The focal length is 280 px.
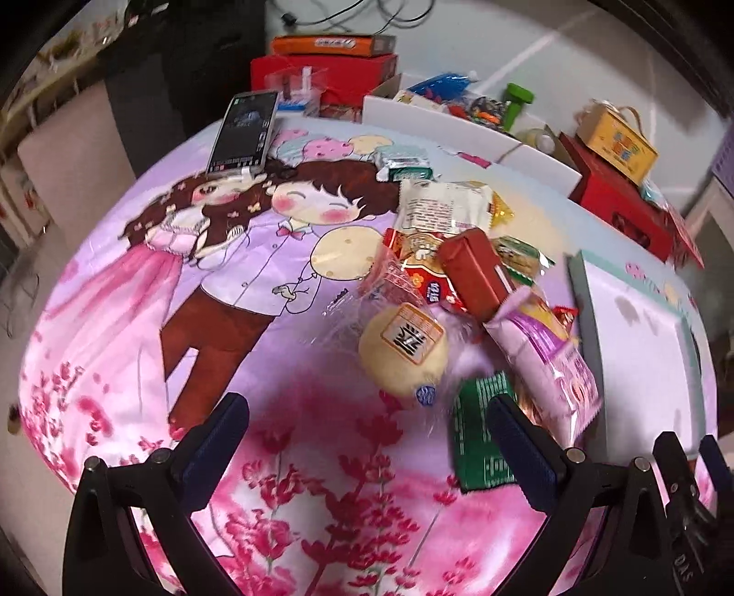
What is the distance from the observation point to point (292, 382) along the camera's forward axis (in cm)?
17.4

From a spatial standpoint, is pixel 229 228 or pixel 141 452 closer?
pixel 141 452

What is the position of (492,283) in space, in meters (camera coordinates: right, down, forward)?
(0.081, -0.021, 0.167)

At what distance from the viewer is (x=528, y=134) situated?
423 millimetres

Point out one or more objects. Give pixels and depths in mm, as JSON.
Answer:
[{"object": "green packet", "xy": [477, 441], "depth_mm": 147}, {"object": "phone", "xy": [243, 132], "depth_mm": 274}, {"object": "dark red carton", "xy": [477, 270], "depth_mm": 164}, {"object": "lilac bag", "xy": [550, 354], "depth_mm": 132}, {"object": "small green-and-white packet", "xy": [403, 166], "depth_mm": 273}, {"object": "cartoon-print cloth", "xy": [219, 275], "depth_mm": 208}]

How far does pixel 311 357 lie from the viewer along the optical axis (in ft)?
0.602

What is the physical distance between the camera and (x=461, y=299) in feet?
0.593

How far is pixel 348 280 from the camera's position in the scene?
213mm

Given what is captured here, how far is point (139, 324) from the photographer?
17.8cm

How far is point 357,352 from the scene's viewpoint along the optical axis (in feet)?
0.618

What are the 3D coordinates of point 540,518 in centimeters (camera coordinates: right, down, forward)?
(12.6, 14.7, 13.4)

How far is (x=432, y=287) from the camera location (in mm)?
189

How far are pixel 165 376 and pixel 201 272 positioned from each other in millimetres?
92

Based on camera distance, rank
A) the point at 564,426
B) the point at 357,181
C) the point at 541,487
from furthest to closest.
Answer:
the point at 357,181 → the point at 564,426 → the point at 541,487

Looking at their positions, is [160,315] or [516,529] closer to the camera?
[516,529]

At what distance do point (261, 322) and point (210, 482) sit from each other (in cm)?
13.6

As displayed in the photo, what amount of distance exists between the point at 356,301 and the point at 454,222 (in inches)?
3.94

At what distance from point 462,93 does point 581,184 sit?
34.2 cm
